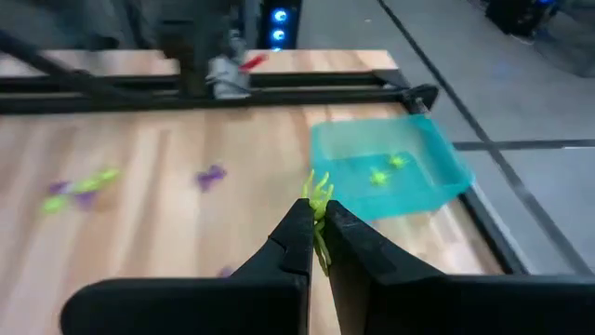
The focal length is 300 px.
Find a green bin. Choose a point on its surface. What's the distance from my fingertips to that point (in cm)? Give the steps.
Where the fingertips would meet: pixel (325, 217), depth ≈ 10.9 cm
Green bin: pixel (389, 172), depth ≈ 44.2 cm
Ahead = object depth - fingertip depth = 44.2 - 10.9 = 33.3 cm
Right of the fingertips ≈ 12.5 cm
Down from the fingertips ≈ -0.8 cm
Distance = sqrt(ahead^2 + right^2 + down^2) = sqrt(33.3^2 + 12.5^2 + (-0.8)^2) = 35.6 cm
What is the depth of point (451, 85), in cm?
218.7
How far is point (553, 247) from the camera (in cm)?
136.6
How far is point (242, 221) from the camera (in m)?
0.37
